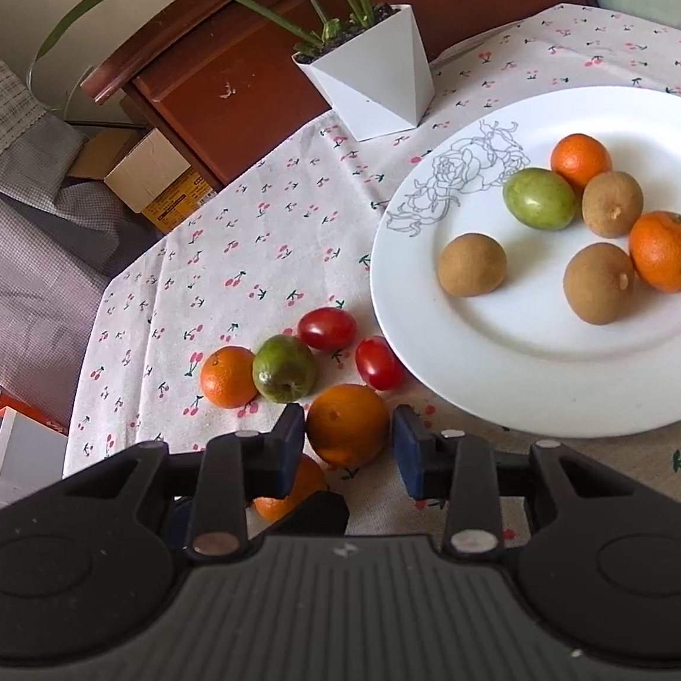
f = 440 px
> If a robot mixed up left and right and fetched what it thought was the right one of the cherry tomato at (328, 328) and the orange at (665, 243) in this image, which would it bring, the cherry tomato at (328, 328) or the orange at (665, 243)?
The cherry tomato.
> In a camera coordinate system whose z axis points into the scene, would the orange at (665, 243) sit at a lower z than the cherry tomato at (328, 328)?
Yes.
> Starting at the orange at (665, 243) in the picture, which horizontal direction leads toward the cherry tomato at (328, 328), left or right?
Left.
